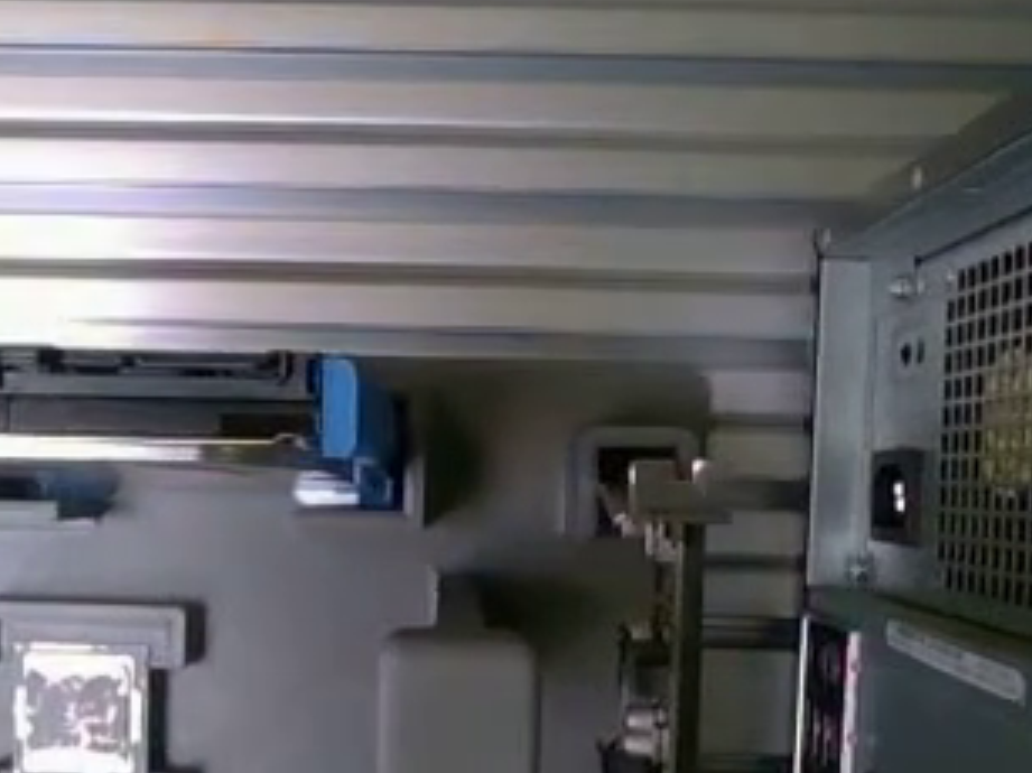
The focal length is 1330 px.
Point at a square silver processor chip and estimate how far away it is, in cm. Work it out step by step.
Location: (78, 710)
Opposite edges: (15, 710), (146, 710)
Span in pixels = 146 - 15 = 131 px
True span ~ 3.6 cm
Depth = focal length * true span / span in pixels = 1330 * 3.6 / 131 = 36.5 cm
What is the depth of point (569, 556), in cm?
37.0
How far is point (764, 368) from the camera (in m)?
0.375
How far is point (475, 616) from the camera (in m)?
0.342
